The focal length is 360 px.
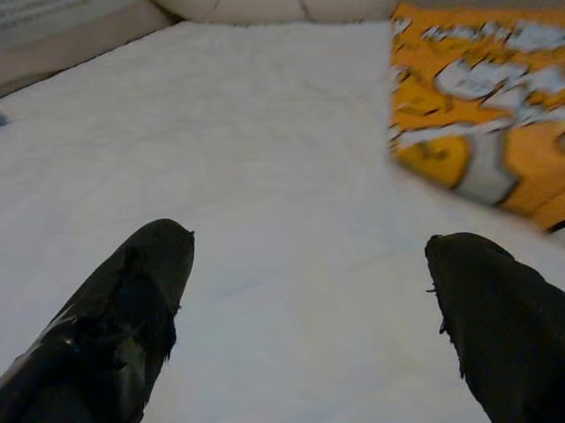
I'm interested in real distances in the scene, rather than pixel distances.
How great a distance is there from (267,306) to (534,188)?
262mm

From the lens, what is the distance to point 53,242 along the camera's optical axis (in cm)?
34.7

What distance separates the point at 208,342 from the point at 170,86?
0.565m

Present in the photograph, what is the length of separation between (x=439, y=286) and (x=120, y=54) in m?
0.973

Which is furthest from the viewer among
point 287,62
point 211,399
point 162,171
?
point 287,62

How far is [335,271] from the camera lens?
29.1cm

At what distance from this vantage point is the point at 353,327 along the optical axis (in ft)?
0.818

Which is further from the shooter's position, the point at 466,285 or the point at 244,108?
the point at 244,108

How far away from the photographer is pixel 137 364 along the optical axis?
2.57 inches

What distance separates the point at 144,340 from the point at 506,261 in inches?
3.05

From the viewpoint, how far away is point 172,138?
510 millimetres

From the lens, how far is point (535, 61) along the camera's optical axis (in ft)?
2.122

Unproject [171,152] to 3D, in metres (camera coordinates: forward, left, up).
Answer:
(0.478, 0.151, 0.076)

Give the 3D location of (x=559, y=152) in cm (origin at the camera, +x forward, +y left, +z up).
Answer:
(31.5, -24.5, 5.0)

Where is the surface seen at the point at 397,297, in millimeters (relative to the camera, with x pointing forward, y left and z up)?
(267, -86, -67)

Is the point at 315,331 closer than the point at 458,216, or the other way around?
the point at 315,331

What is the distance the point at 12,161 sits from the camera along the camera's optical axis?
0.479 metres

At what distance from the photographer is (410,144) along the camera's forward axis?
41.8 centimetres

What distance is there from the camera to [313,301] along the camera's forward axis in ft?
0.883

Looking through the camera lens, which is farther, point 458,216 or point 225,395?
point 458,216

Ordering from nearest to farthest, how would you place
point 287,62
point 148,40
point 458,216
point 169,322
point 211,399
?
point 169,322
point 211,399
point 458,216
point 287,62
point 148,40

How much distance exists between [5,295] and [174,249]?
0.293m

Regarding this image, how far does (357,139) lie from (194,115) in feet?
0.867
